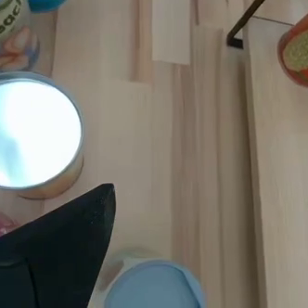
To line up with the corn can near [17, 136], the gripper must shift left.
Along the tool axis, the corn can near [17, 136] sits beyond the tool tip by 5.8 centimeters.
